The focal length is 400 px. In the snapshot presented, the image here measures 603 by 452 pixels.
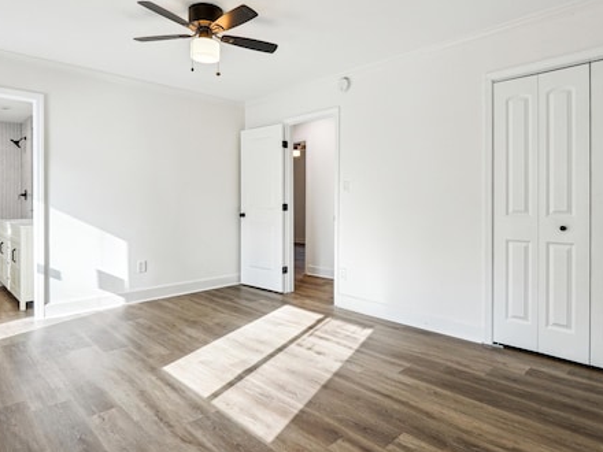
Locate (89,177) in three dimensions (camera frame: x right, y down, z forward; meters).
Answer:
(-2.26, -0.52, 4.19)

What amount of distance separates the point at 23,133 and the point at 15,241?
263 centimetres

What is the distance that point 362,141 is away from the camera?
4130 mm

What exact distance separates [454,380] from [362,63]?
294 centimetres

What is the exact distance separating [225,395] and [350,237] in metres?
2.27

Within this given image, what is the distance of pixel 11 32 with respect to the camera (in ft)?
10.2

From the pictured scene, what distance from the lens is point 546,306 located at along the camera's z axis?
10.2 feet

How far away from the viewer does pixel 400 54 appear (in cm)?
372

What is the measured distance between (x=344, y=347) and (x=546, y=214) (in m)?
1.83

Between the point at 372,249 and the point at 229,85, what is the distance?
2558 mm

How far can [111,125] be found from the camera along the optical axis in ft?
14.2

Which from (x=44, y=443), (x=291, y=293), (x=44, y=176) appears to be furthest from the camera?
(x=291, y=293)

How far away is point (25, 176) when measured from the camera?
243 inches

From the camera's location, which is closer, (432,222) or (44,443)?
(44,443)

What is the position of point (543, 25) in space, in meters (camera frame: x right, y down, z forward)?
(1.79, -1.49, 2.96)

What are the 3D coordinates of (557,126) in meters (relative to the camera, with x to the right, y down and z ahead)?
(1.87, -0.73, 2.97)

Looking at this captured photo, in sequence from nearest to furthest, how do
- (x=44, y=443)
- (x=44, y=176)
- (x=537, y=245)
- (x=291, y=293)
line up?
1. (x=44, y=443)
2. (x=537, y=245)
3. (x=44, y=176)
4. (x=291, y=293)

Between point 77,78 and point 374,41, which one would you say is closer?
point 374,41

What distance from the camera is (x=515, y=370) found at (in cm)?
291

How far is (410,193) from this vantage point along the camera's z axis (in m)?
3.78

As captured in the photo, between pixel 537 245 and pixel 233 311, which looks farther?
pixel 233 311

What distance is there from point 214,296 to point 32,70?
3.07 m

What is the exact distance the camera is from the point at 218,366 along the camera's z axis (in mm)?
2900
